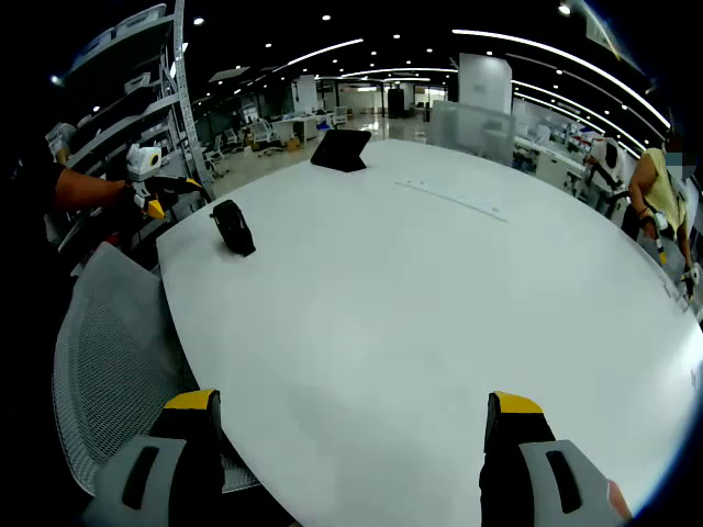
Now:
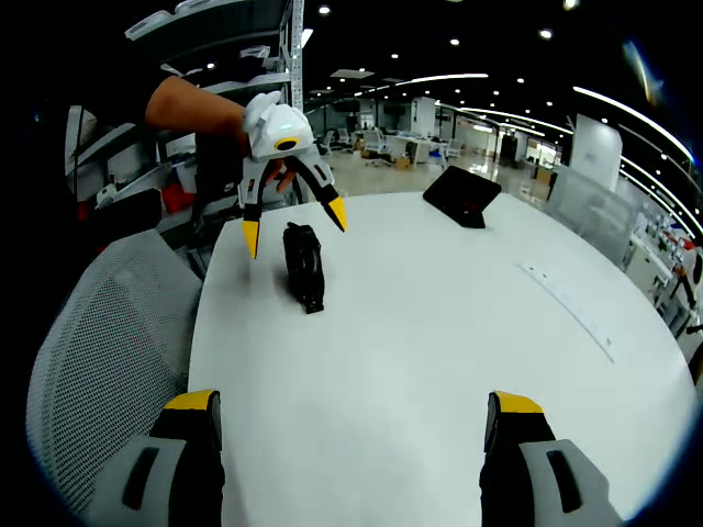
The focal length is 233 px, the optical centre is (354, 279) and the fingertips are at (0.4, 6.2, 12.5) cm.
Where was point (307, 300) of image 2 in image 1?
[242, 249]
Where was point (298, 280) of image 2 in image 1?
[231, 237]
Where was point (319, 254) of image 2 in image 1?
[241, 214]
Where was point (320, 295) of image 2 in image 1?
[251, 241]
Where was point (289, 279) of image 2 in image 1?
[225, 241]
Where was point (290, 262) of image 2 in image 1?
[223, 226]
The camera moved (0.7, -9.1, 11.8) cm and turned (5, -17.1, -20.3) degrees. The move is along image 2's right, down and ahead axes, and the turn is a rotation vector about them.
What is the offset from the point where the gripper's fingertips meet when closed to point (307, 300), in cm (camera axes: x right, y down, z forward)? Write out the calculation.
In image 1: (242, 249)
Lens distortion: too large to triangulate
Estimated depth ~ 29.4 cm
Right of the camera = (x - centre x) * depth / focal length = (307 - 354) * 29.4 / 233 = -5.9 cm
Down from the camera = (y - centre y) * depth / focal length = (300 - 279) * 29.4 / 233 = 2.6 cm
Offset = (right, down, depth) - fingertips = (-5.9, 2.6, 29.4) - (0.4, 6.2, 12.5) = (-6.3, -3.6, 16.9) cm
Between the fingers? no
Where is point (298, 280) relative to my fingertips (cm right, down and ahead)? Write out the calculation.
In image 1: (231, 237)
Lens distortion: too large to triangulate
Estimated depth ~ 29.0 cm
Right of the camera = (x - centre x) * depth / focal length = (298 - 354) * 29.0 / 233 = -7.0 cm
Down from the camera = (y - centre y) * depth / focal length = (280 - 279) * 29.0 / 233 = 0.1 cm
Offset = (right, down, depth) - fingertips = (-7.0, 0.1, 29.0) - (0.4, 6.2, 12.5) = (-7.4, -6.1, 16.5) cm
Between the fingers? no
